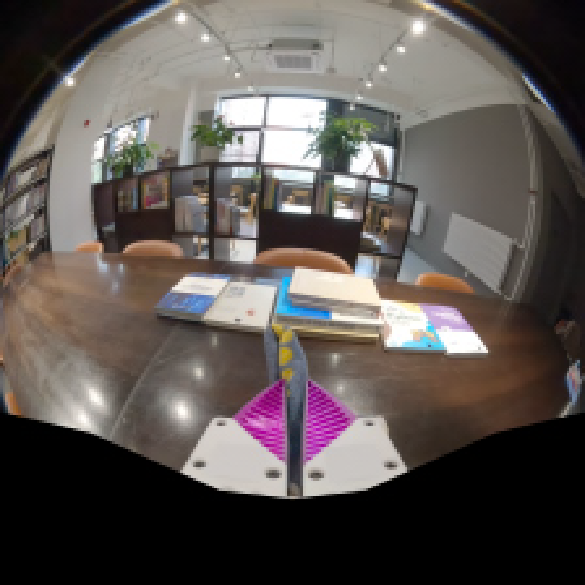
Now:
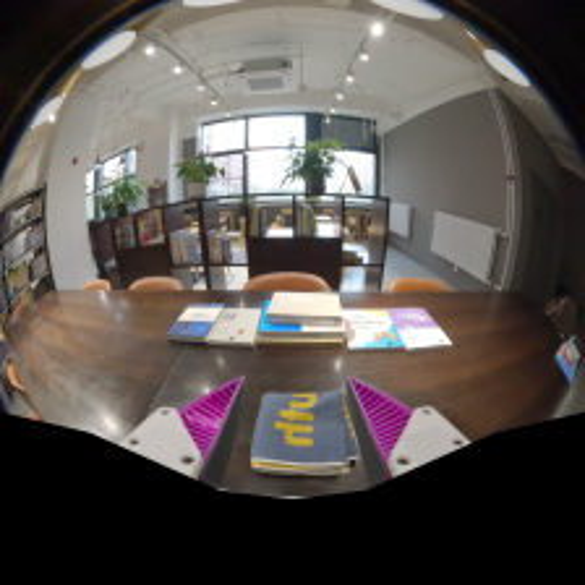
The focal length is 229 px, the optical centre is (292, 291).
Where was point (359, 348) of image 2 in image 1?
[397, 348]
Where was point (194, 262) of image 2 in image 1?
[198, 231]
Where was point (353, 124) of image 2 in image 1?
[377, 115]
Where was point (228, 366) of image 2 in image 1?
[231, 358]
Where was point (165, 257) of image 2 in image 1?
[168, 223]
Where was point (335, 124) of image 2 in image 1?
[358, 112]
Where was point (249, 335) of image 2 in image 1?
[261, 318]
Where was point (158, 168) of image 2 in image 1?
[170, 138]
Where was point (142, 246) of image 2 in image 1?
[144, 210]
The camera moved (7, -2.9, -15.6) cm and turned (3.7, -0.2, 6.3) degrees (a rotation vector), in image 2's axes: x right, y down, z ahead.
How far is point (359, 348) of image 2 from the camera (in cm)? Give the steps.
Match in image 1: (397, 348)
Lens distortion: too large to triangulate
Depth ≈ 63.9 cm
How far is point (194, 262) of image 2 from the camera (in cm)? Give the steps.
Match in image 1: (198, 231)
Lens distortion: too large to triangulate
Depth ≈ 190.2 cm
